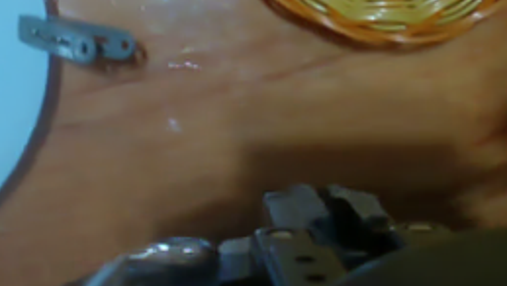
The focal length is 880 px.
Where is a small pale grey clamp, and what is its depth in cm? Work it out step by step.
Location: (77, 40)
Edge pixels: (17, 30), (133, 52)
Size in pixels = √((133 - 17)² + (52 - 30)²) = 118 px
Physical size ≈ 5.3 cm
Distance from the camera = focal length · physical size / size in pixels = 880 · 5.3 / 118 = 39.5 cm
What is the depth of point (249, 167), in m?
0.418
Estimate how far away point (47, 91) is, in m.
0.421
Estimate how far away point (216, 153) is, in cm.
41.8
